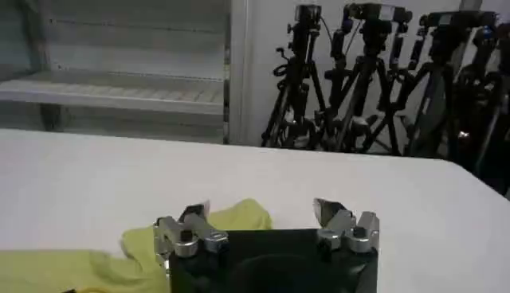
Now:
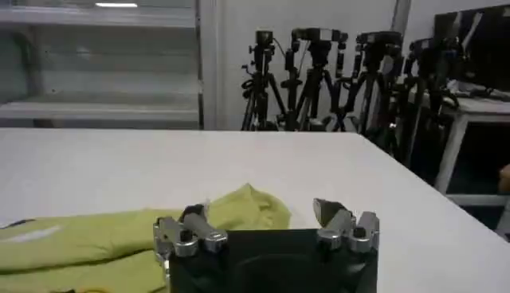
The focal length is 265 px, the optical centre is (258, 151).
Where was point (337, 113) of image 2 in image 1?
[386, 112]
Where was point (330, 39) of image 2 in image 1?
[391, 19]
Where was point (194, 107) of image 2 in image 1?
[218, 97]
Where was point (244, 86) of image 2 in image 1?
[276, 73]
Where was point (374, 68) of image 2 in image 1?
[442, 59]
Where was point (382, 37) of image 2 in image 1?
[463, 18]
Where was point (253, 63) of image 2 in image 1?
[290, 45]
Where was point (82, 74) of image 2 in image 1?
[92, 49]
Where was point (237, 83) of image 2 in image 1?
[267, 68]
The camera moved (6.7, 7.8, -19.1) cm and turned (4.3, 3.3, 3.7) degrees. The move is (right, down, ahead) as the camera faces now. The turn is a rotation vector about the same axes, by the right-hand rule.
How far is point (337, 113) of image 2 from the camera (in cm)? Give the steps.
Match in image 1: (386, 112)
Lens distortion: small
Corrected for the turn = (386, 112) rotated by (-4.3, -3.3, -3.7) degrees = (365, 125)
Disparity in x = 365 − 337 = 28 px
Pixels from centre = 365 − 258 = 107 px
Depth = (focal length × move right − pixels from centre × move ahead) ÷ disparity = (265 × 6.7 − 107 × (-19.1)) ÷ 28 = (1775.5 − (-2043.7)) ÷ 28 = 3819.2 ÷ 28 = 136.4 cm
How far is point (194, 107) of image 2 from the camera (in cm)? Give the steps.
Match in image 1: (218, 97)
Lens distortion: small
Corrected for the turn = (218, 97) rotated by (-4.3, -3.3, -3.7) degrees = (200, 120)
Disparity in y = 120 − 107 = 13 px
Pixels from centre = 120 − 151 = -31 px
Depth = (focal length × move down − pixels from centre × move ahead) ÷ disparity = (265 × 7.8 − (-31) × (-19.1)) ÷ 13 = (2067 − 592.1) ÷ 13 = 1474.9 ÷ 13 = 113.5 cm
